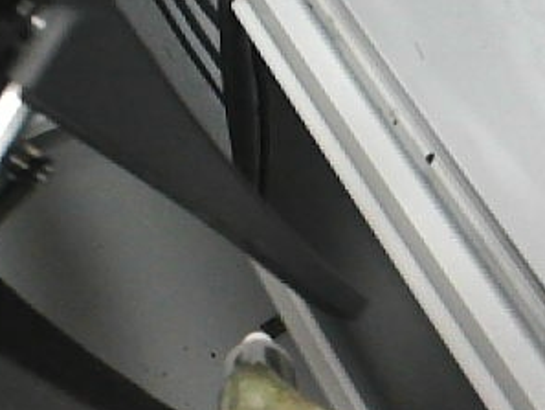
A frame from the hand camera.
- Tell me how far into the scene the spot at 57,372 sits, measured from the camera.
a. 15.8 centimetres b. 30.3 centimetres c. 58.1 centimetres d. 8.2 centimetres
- a.
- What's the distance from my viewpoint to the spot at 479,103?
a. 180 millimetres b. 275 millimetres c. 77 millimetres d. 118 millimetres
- b.
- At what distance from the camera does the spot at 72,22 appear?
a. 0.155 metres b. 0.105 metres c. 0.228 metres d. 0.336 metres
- a.
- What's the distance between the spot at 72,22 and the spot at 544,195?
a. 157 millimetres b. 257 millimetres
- a.
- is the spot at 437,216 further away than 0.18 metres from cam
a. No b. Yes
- b.
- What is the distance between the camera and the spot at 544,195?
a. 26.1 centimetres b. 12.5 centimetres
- a.
